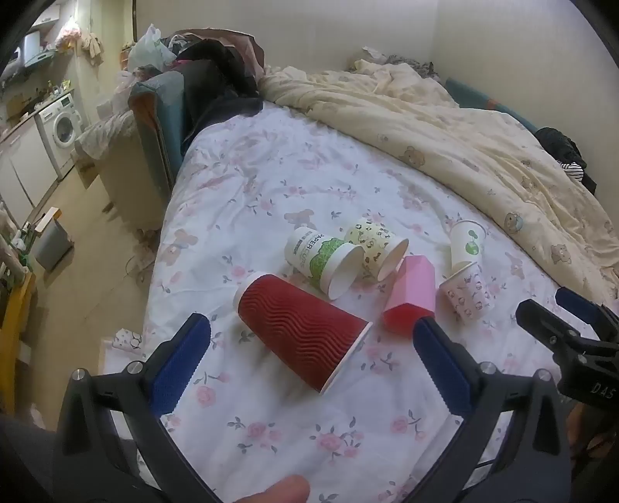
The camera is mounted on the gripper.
(1) So how far is the pink faceted cup near (410, 298) from the green-print paper cup near (324, 260), in centimetres?
Solution: 10.6
(2) Depth to the red ribbed cup near (301, 328), please. Give it in centimetres.
Solution: 19.6
(3) Quick check: how far is the point at (379, 146) from the kitten-print cup near (468, 294), in centimetres?
Solution: 44.5
(4) depth from camera for the green-print paper cup near (324, 260)
Give it in centimetres.
Solution: 26.2
(5) I want to know how far the green globe near (469, 246) is from the camera. Give it in centimetres.
Solution: 31.1
(6) Which has the lower depth value, the pink faceted cup near (410, 298) or the floral bed sheet near (271, 418)?
Solution: floral bed sheet
